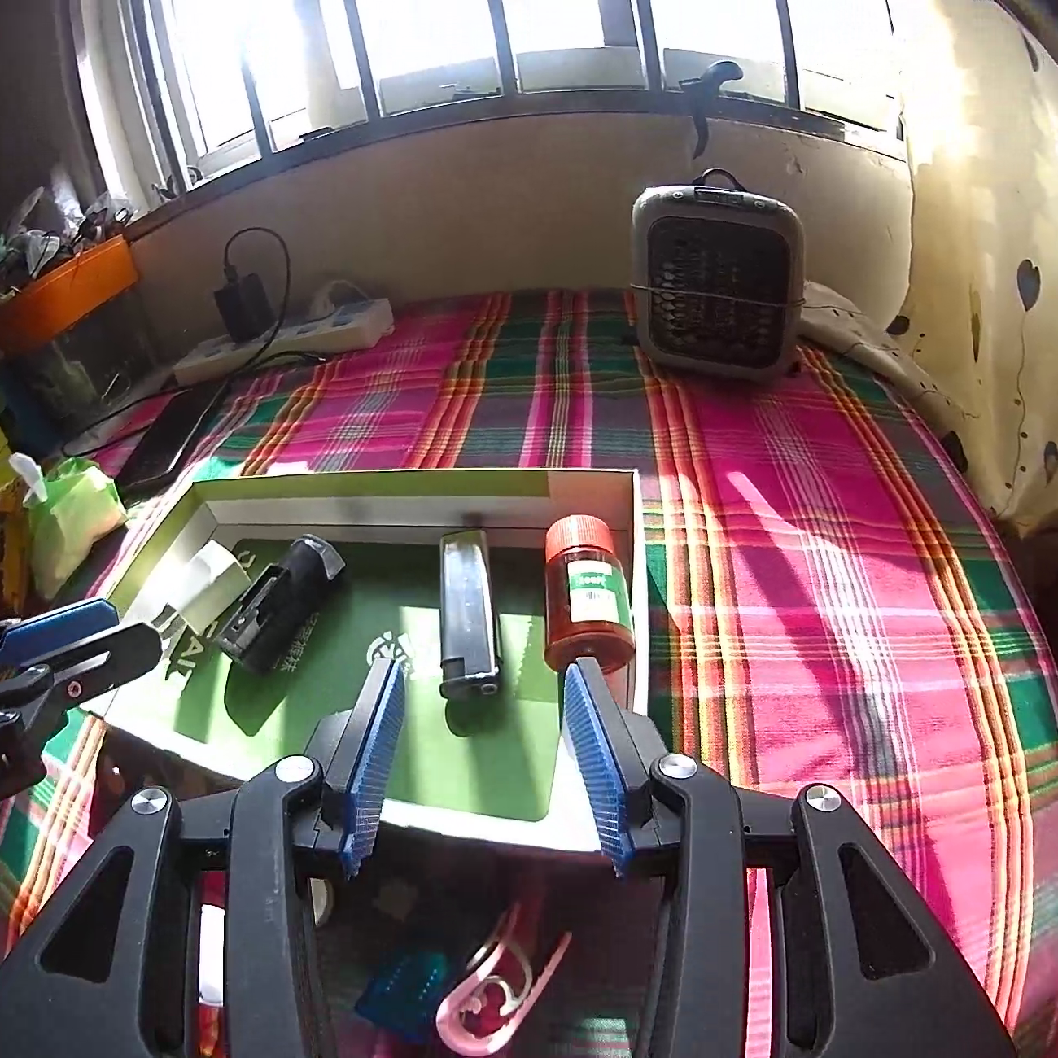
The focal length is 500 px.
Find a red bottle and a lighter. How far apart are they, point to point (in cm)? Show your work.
Red bottle: at (590, 595), depth ≈ 16.2 cm
Lighter: at (468, 611), depth ≈ 19.1 cm
Difference across the image ≈ 4.2 cm
Depth difference = 19.1 − 16.2 = 2.9 cm
Total distance = √(difference across the image² + depth difference²) = √(4.2² + 2.9²) = 5.1 cm
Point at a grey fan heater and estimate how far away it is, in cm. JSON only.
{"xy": [716, 286], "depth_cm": 26.3}
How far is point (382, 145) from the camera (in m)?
0.377
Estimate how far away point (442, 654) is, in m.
0.181
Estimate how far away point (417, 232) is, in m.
0.441
